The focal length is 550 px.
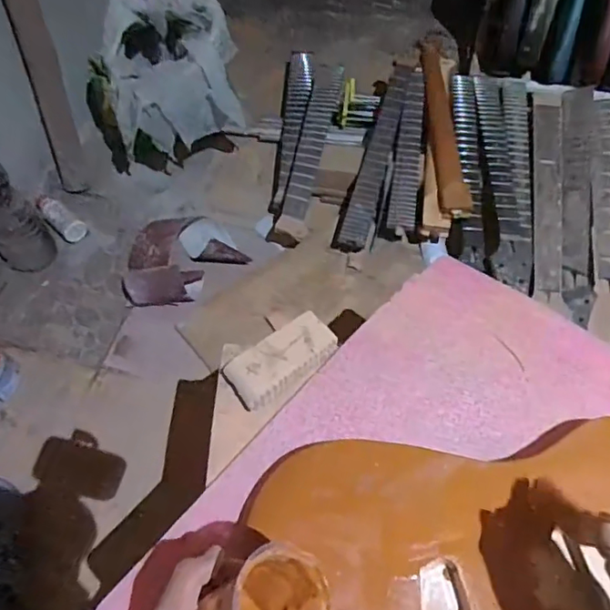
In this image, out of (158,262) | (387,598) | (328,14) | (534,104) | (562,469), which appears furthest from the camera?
(328,14)

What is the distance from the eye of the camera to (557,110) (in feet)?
4.05

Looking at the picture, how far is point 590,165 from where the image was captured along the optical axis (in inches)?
45.39

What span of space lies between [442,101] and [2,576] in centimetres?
124.4

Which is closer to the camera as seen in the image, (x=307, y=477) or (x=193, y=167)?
(x=307, y=477)

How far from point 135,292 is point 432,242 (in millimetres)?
627

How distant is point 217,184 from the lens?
1.30 m

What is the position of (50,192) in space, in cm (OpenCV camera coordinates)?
(-56.7, -25.1, 122.6)

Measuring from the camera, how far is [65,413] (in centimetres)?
101.0

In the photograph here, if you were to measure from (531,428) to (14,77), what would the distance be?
117.3cm

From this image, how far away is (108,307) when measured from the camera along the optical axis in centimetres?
109.9

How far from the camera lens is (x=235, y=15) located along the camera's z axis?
1489 mm

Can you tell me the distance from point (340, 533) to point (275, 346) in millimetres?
200

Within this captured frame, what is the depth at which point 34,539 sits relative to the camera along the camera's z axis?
0.91 meters

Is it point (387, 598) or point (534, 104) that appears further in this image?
point (534, 104)

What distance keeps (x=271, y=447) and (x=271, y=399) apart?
0.159 ft

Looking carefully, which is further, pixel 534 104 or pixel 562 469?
pixel 534 104

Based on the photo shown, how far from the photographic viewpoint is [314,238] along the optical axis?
3.802ft

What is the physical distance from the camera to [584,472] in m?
0.49

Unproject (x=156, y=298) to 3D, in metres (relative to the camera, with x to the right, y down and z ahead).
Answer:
(-0.292, -0.014, 1.080)

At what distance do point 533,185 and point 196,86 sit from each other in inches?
28.81

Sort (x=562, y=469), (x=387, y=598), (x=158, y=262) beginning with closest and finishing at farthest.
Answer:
1. (x=387, y=598)
2. (x=562, y=469)
3. (x=158, y=262)

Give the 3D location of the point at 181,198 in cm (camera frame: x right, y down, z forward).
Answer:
(-29.0, -24.9, 128.7)
